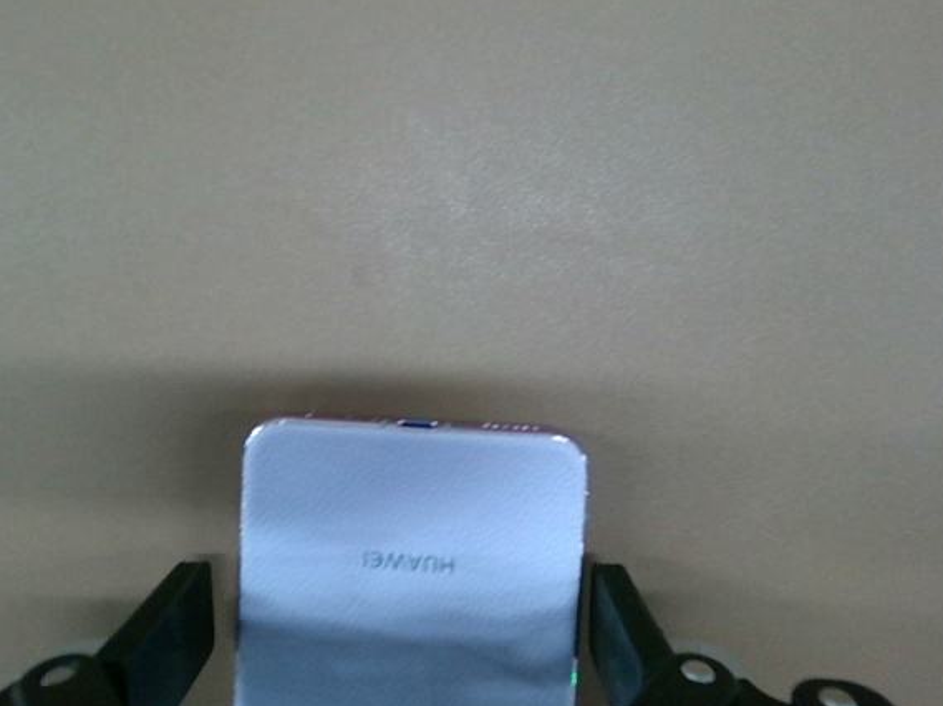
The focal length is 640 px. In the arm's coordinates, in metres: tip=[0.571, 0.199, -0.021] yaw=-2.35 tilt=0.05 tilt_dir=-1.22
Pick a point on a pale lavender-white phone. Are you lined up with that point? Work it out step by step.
Pale lavender-white phone: at (413, 570)
Where the gripper would land: (402, 578)
Error right in the image ≈ 0.004 m
Error up in the image ≈ 0.013 m
Image right, in the arm's axes = (cos(yaw), sin(yaw)) = (cos(-2.35), sin(-2.35)) = (-0.703, -0.711)
Image up, in the arm's axes = (-sin(yaw), cos(yaw)) = (0.711, -0.703)
Move = error right · image right + error up · image up = 0.004 · (-0.703, -0.711) + 0.013 · (0.711, -0.703) = (0.006, -0.012) m
New position = tip + move = (0.571, 0.199) + (0.006, -0.012) = (0.577, 0.187) m
Distance to move = √(0.006² + (-0.012)²) = 0.013 m
Lined up (within 0.02 m)? 0.013 < 0.02, so yes
